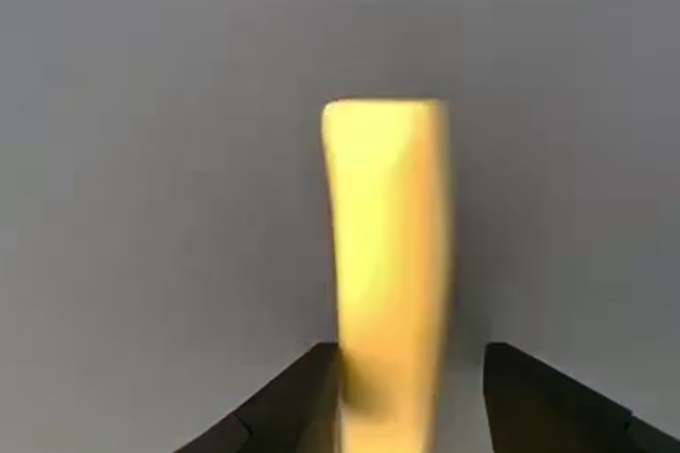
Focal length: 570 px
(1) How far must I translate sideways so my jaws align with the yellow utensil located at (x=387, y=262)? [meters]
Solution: That's 0.005 metres left.
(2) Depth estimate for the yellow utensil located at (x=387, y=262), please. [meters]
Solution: It's about 0.095 metres away.
